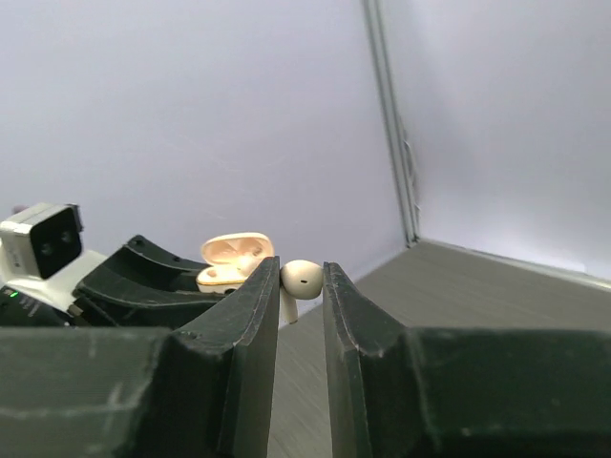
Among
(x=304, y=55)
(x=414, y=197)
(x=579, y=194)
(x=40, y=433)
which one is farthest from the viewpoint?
(x=414, y=197)

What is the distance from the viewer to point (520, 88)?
0.62m

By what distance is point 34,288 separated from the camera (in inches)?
9.51

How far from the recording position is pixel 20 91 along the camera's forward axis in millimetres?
515

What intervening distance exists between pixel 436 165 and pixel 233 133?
18.11 inches

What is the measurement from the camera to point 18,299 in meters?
0.27

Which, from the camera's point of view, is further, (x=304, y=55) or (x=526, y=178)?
(x=304, y=55)

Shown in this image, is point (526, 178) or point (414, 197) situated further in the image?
point (414, 197)

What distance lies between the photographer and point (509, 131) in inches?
26.42

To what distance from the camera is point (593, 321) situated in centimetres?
55.2

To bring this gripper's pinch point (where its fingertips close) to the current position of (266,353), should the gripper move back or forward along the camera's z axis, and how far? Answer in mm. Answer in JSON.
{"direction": "back", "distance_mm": 39}

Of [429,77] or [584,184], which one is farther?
[429,77]

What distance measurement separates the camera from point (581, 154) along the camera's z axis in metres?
0.59

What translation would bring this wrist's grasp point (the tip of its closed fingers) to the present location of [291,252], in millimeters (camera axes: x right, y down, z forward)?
(-30, 33, 655)

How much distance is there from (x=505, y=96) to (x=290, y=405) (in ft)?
2.06

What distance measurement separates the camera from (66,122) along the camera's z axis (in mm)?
550

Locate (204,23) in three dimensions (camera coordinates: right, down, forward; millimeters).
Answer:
(-172, -346, 625)

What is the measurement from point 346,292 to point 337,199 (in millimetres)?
740

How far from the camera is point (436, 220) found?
92.2 centimetres

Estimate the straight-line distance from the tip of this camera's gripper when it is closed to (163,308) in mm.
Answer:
132

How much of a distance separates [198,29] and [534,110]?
579mm

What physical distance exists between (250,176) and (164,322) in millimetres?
507

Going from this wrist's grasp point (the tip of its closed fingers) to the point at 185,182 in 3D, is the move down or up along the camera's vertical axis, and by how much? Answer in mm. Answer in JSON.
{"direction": "up", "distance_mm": 99}

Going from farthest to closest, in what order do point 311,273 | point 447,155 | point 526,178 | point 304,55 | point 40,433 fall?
point 447,155
point 304,55
point 526,178
point 311,273
point 40,433

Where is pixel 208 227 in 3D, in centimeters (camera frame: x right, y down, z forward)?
(-18.4, -0.2, 69.8)

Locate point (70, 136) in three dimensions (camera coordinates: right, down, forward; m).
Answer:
(-0.355, -0.137, 0.556)

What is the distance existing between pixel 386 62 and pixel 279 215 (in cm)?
41.5
